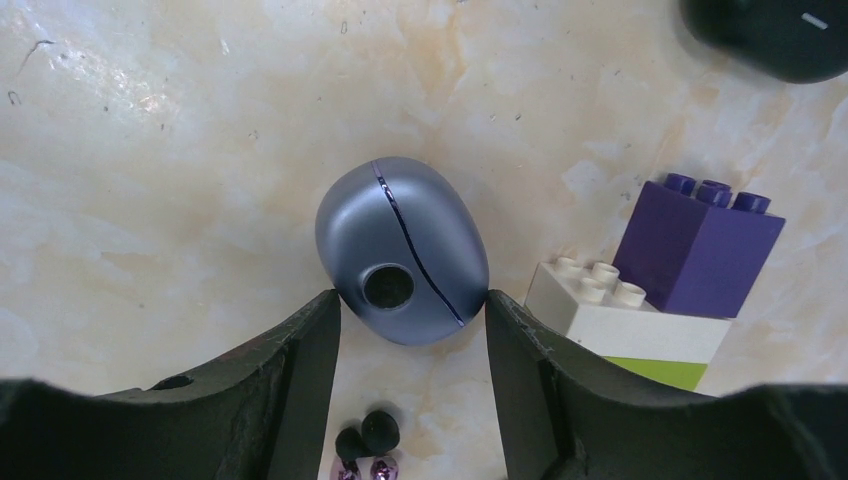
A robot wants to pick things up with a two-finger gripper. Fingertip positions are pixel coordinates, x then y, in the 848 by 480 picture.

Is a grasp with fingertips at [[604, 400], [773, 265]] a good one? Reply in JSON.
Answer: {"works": false, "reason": "slips"}

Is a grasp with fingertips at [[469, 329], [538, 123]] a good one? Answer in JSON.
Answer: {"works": false, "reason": "misses"}

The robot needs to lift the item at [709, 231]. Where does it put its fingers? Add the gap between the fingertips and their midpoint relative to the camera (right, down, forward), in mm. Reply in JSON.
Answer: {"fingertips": [[562, 334], [727, 147]], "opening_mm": 90, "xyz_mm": [81, 1, 162]}

